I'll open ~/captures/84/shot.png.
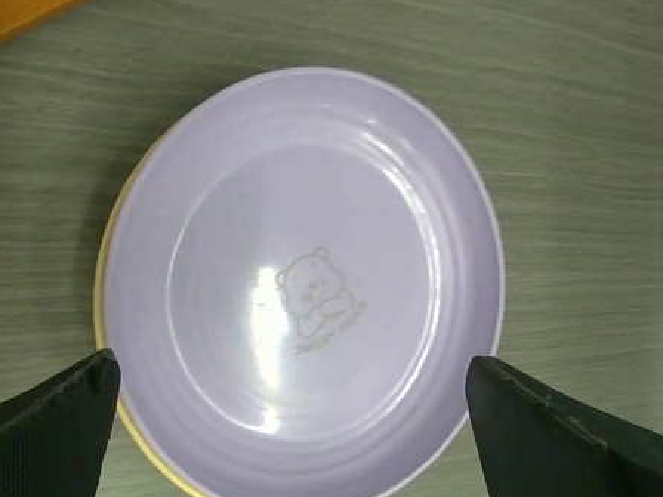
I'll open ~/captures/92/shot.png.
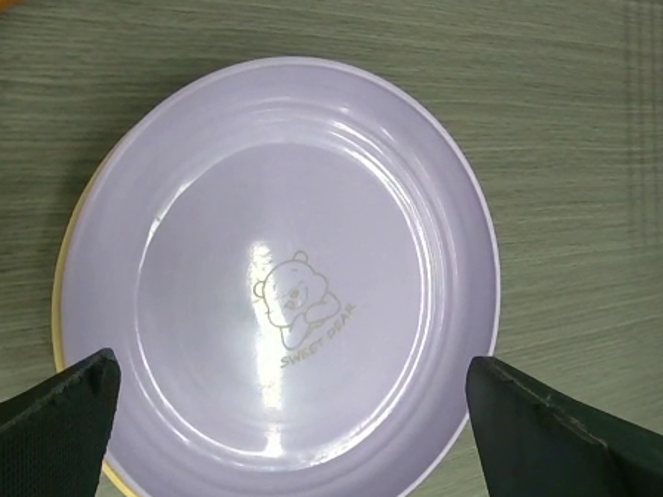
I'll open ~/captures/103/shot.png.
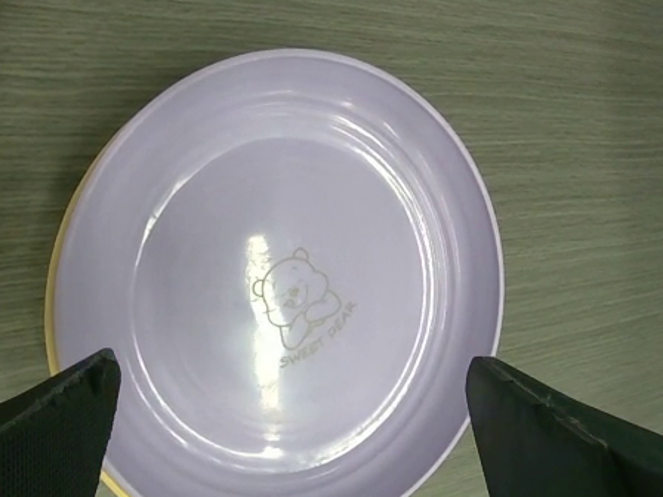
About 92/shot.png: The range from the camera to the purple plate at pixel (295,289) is 0.253m.
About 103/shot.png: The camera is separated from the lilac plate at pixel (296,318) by 0.247m.
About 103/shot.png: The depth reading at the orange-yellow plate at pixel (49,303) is 0.184m.
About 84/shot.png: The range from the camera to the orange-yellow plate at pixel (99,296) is 0.211m.
